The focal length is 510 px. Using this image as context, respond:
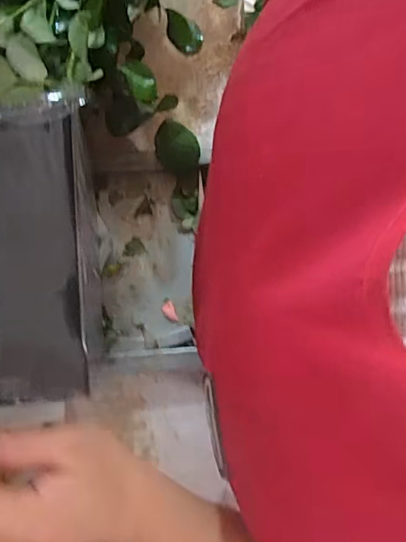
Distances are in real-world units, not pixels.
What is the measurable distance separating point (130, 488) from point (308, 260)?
19.9 cm

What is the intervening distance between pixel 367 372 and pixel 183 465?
381 mm

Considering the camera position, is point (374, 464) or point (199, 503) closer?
point (374, 464)

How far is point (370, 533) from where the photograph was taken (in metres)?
0.176

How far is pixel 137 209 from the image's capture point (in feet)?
1.735

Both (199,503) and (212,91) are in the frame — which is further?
(212,91)

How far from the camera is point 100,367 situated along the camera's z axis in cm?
47.8

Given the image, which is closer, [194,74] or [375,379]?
[375,379]

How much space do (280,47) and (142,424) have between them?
398 millimetres

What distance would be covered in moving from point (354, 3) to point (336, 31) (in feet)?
0.036

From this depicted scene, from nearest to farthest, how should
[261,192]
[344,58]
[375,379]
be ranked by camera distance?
[375,379] < [344,58] < [261,192]

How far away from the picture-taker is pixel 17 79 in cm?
35.0

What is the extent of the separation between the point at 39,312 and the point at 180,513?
156 mm

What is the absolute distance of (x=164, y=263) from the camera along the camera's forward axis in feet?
1.720

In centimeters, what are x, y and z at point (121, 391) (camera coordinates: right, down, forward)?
(-8.3, 11.9, 51.2)

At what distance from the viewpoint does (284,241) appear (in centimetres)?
19.1

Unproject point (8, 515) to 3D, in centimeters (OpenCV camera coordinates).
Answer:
(-10.0, 12.5, 26.2)

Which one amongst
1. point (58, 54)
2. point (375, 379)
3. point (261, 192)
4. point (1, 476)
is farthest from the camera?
point (58, 54)

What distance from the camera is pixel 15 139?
35.5 cm

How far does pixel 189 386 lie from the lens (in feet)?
1.676

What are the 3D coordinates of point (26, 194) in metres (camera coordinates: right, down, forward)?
(-0.131, -0.057, 0.361)

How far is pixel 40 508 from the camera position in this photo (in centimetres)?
26.9

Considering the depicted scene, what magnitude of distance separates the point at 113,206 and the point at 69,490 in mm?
311
